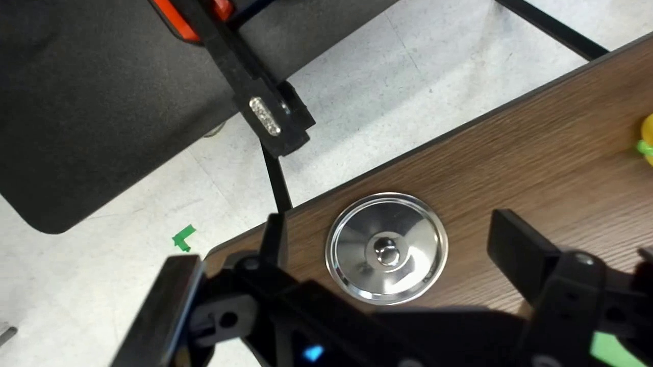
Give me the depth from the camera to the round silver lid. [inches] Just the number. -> 11.5
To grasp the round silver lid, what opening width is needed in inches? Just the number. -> 3.7
